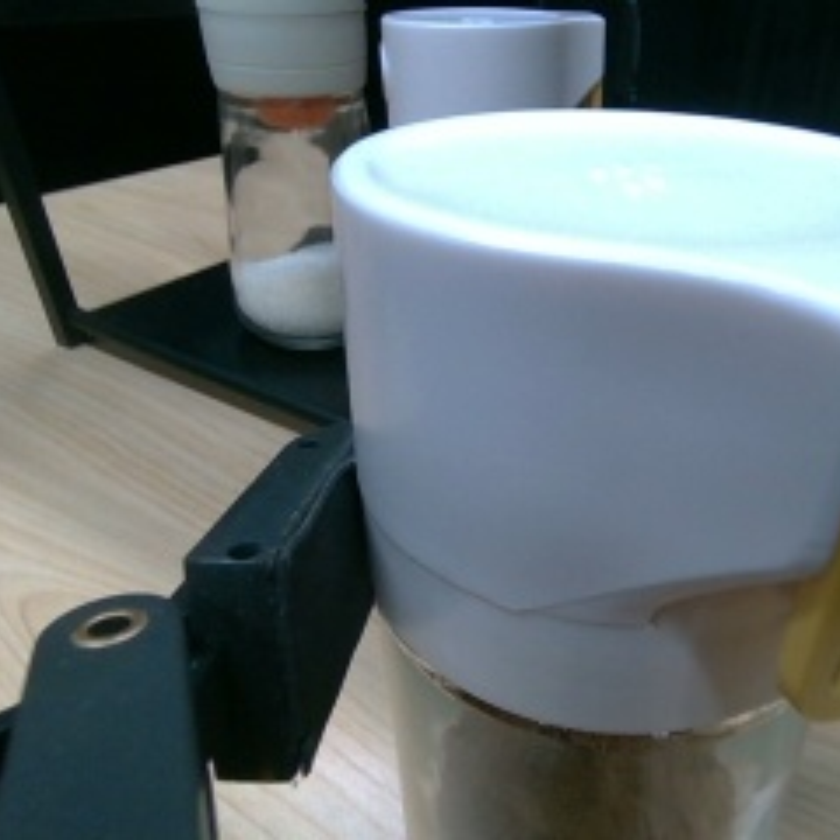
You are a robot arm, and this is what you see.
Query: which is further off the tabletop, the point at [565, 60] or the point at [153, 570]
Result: point at [565, 60]
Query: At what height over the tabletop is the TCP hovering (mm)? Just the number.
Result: 92
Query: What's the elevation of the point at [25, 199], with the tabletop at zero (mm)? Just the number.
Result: 67
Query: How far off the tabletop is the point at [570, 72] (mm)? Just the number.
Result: 126
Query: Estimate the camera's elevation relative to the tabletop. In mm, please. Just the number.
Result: 156
